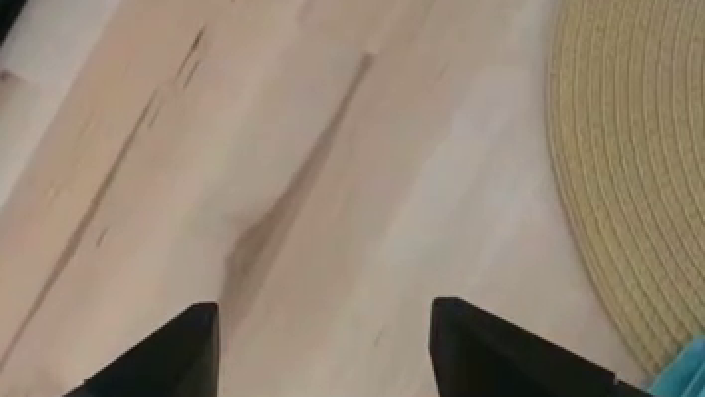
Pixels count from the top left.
- the surface at (628,68) further than 30 inches from cam
(yes/no)
- no
- How far does the camera sit from the surface at (411,326) in inches?
- The surface at (411,326) sits about 10.7 inches away.
- If I'm looking through this camera, how far away is the surface at (636,234) in inches?
- Looks like 10.4 inches.
- How far is the surface at (387,298) from where the picture was taken in inches?
- Somewhere near 10.8 inches.
- depth from camera for the surface at (74,248)
(in inches)
- Looks like 11.8 inches.
- For this image, determine the depth of the surface at (676,106). (in inches)
- 10.6 inches, roughly.
